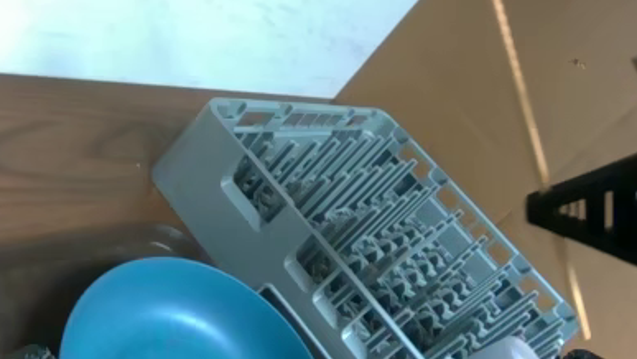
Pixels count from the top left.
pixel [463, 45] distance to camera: 101.3 cm
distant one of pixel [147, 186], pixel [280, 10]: Pixel [280, 10]
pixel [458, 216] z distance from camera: 85.3 cm
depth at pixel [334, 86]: 109.2 cm
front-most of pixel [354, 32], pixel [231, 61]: Pixel [231, 61]
